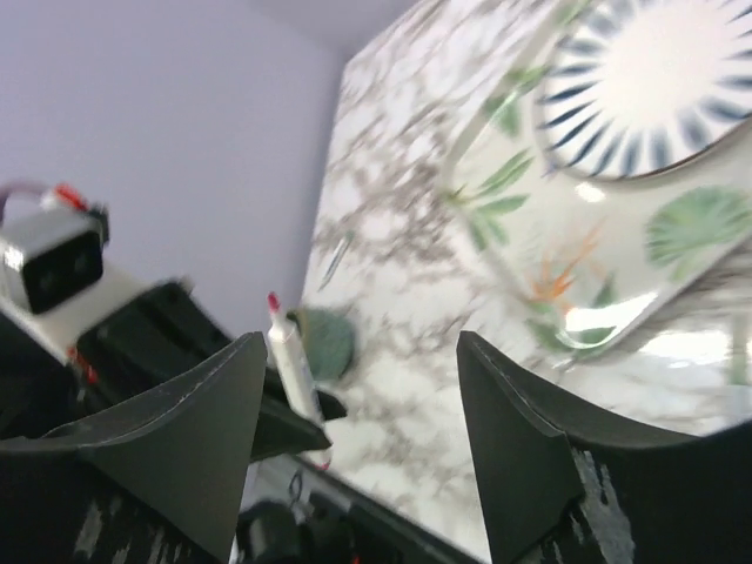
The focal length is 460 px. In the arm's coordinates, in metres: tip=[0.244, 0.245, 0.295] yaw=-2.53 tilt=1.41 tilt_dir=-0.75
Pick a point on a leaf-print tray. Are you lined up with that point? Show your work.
Leaf-print tray: pixel (593, 252)
Going straight down, the gripper lands at: (710, 419)
Offset right in the image ≈ -0.044 m
Offset up in the image ≈ 0.142 m
Image right, in the arm's axes = (cos(yaw), sin(yaw)) = (cos(-2.53), sin(-2.53)) = (-0.819, -0.574)
Image up, in the arm's axes = (-sin(yaw), cos(yaw)) = (0.574, -0.819)
Move = offset right * image right + offset up * image up = -0.044 * (-0.819, -0.574) + 0.142 * (0.574, -0.819) = (0.118, -0.091) m
Target = tip + move = (0.244, 0.245) + (0.118, -0.091) = (0.362, 0.154) m
Length of the move = sqrt(0.118^2 + (-0.091)^2) = 0.149 m
Lined up (within 0.02 m)? 0.149 >= 0.02, so no
